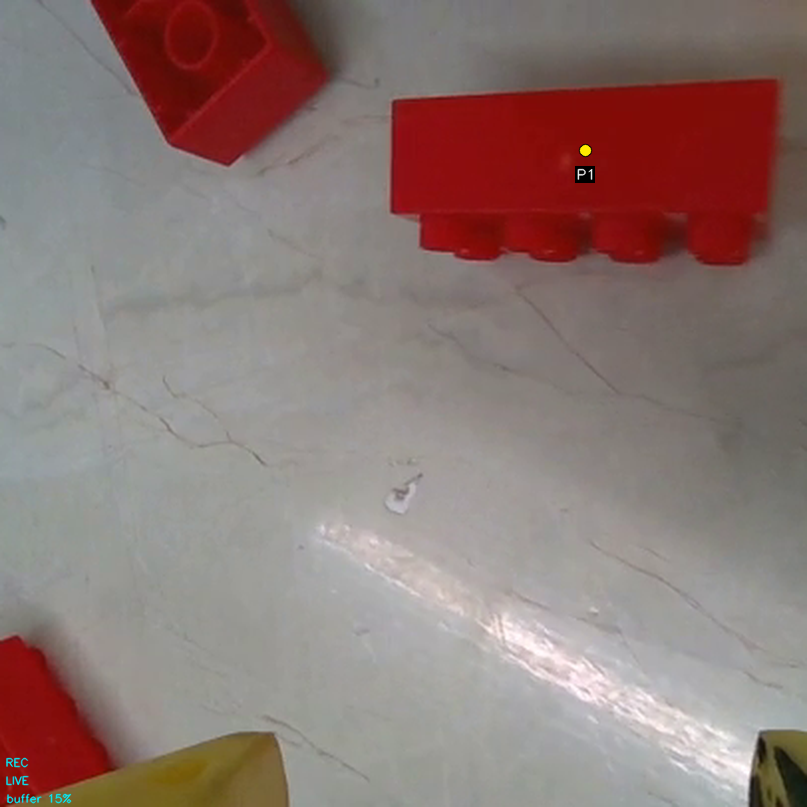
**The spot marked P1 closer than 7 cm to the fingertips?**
No

